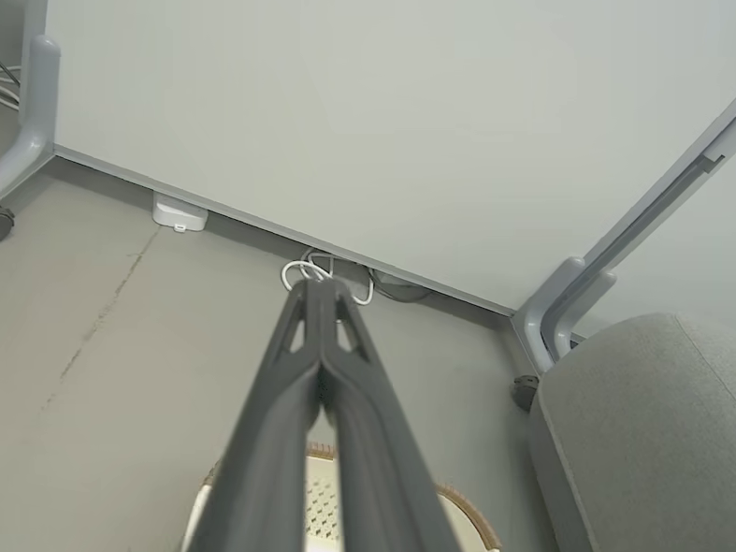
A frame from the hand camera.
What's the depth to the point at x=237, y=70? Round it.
64cm.
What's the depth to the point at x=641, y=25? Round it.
63cm.
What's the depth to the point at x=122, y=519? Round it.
45cm.
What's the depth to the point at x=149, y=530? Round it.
46cm.
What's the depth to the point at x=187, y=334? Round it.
65cm.
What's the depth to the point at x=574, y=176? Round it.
78cm.
